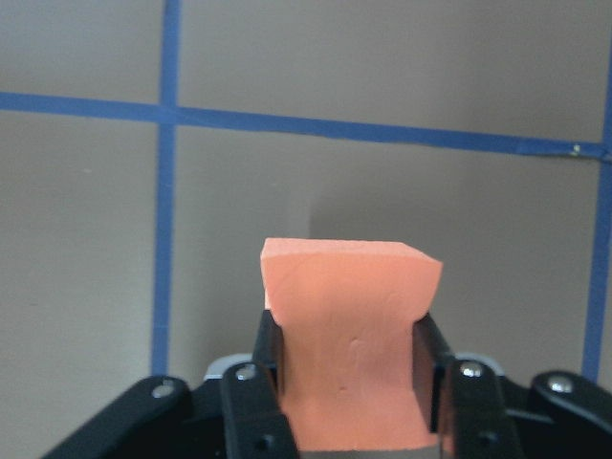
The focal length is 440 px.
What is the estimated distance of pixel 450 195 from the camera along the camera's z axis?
0.269 m

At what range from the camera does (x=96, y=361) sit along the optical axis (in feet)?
0.880

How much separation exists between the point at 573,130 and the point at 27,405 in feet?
1.215

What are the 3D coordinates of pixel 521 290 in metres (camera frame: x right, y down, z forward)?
(0.129, 0.036, 0.268)

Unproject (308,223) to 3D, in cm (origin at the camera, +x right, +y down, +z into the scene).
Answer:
(0.0, -0.5, 26.8)

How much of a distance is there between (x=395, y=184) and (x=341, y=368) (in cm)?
14.8

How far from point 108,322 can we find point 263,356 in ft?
0.597

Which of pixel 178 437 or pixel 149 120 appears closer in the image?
pixel 178 437

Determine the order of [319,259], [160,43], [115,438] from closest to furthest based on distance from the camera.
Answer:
1. [115,438]
2. [319,259]
3. [160,43]

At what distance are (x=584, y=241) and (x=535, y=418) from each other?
204 mm

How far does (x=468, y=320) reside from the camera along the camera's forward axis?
0.877 ft

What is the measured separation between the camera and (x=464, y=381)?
104 mm

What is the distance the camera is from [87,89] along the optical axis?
26.0cm

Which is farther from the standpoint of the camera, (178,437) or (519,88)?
(519,88)

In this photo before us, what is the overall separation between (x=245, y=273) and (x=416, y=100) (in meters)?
0.147

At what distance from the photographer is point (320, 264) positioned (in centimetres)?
14.7

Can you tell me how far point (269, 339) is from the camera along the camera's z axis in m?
0.134

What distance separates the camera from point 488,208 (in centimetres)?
26.9

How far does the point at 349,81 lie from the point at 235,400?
0.216 m

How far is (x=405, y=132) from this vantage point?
0.267 m

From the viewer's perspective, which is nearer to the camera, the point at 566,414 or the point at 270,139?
the point at 566,414

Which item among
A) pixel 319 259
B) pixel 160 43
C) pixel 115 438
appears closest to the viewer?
pixel 115 438

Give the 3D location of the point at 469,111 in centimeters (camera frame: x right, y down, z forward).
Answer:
(9.7, -7.3, 26.8)
